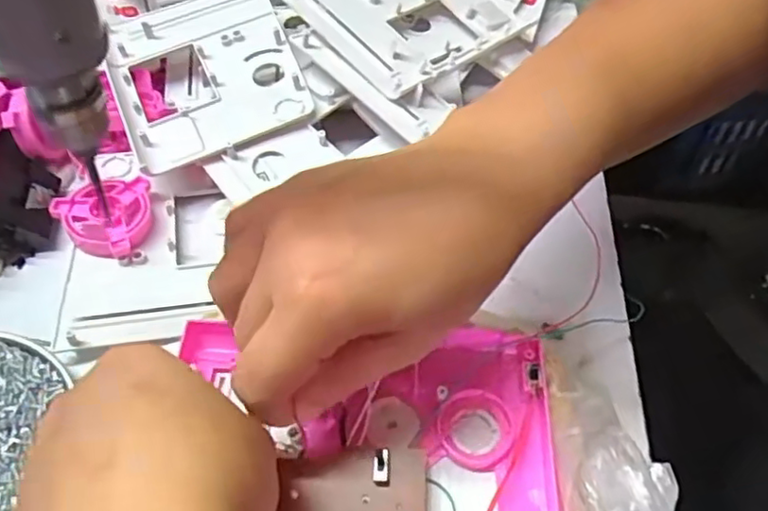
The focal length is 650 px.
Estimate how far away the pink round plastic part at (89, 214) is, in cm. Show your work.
Opposite edges: (49, 211), (152, 211)
Actual size ~ 6.1 cm
Apparent size = 152 - 49 = 103 px
Depth = focal length * actual size / apparent size = 650 * 6.1 / 103 = 38.5 cm
